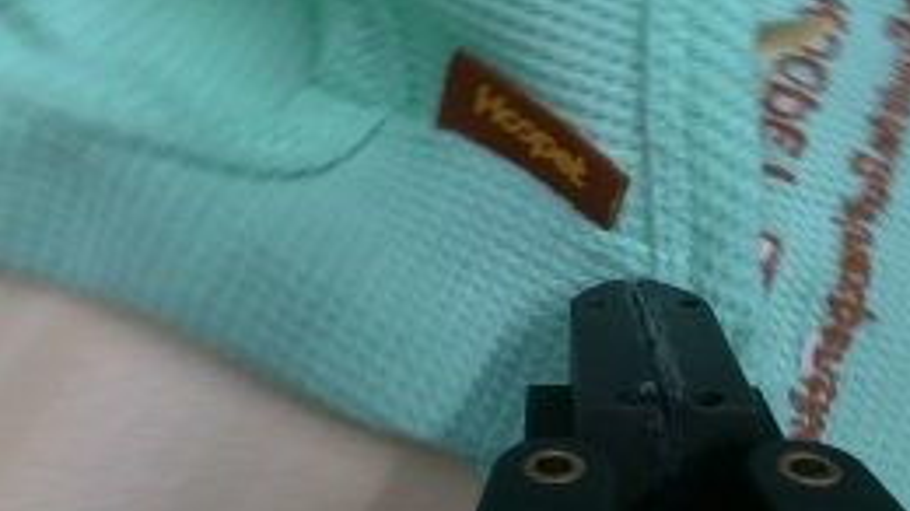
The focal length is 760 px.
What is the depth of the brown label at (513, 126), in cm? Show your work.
Physical size ≈ 3.0 cm
Opposite edges: (445, 83), (623, 195)
Size in the image = √((623 − 445)² + (195 − 83)²) = 210 px
Distance = focal length × physical size ÷ size in the image = 760 × 3.0 ÷ 210 = 10.9 cm
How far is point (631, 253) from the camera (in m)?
0.10
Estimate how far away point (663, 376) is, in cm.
8.3
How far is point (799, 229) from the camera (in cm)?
10.7
